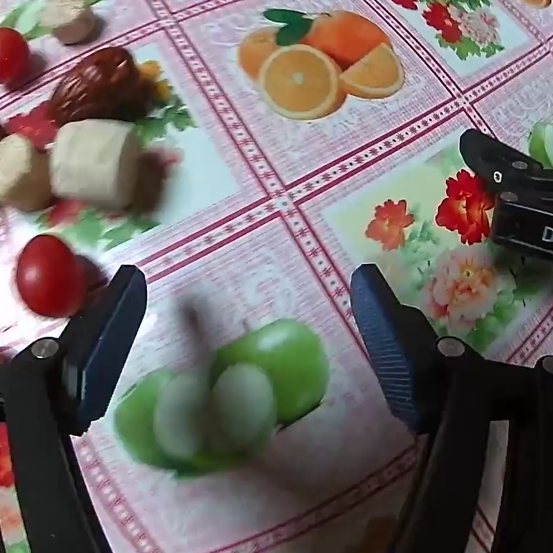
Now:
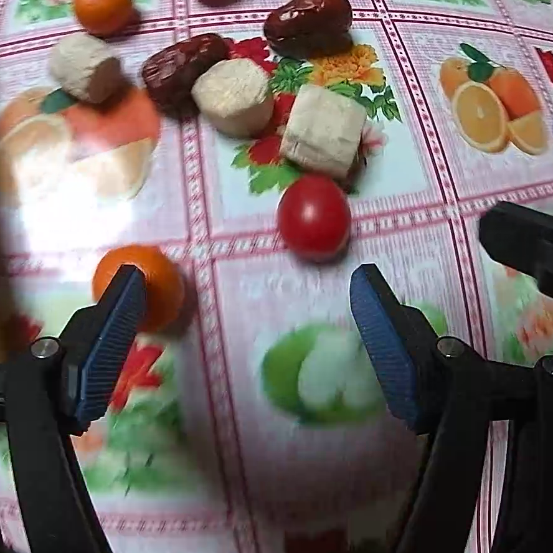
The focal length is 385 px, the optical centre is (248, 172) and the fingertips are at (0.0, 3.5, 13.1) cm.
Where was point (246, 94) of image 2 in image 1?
[13, 170]
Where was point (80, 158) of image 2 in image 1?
out of view
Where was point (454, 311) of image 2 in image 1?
[318, 313]
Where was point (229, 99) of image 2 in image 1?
[2, 180]
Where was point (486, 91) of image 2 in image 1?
[303, 50]
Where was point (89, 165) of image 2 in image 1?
out of view
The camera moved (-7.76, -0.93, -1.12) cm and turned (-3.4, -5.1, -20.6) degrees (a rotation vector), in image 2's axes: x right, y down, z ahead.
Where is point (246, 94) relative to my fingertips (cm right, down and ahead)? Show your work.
Match in image 1: (13, 170)
Lens distortion: too large to triangulate
Depth: about 15.9 cm
Right of the camera = (x - centre x) * depth / focal length = (246 - 248) * 15.9 / 385 = -0.1 cm
Down from the camera = (y - centre y) * depth / focal length = (94 - 172) * 15.9 / 385 = -3.2 cm
From the fingertips = (right, down, depth) - fingertips = (-0.1, -3.2, 15.9) - (0.0, 3.5, 13.1) = (-0.1, -6.7, 2.8) cm
Between the fingers? no
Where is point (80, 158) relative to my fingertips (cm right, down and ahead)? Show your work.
Match in image 1: out of view, so can't triangulate
Depth: about 16.7 cm
Right of the camera: about -7.8 cm
Down from the camera: about -0.6 cm
From the fingertips = (right, down, depth) - fingertips = (-7.8, -0.6, 16.7) - (0.0, 3.5, 13.1) = (-7.8, -4.1, 3.6) cm
Between the fingers? no
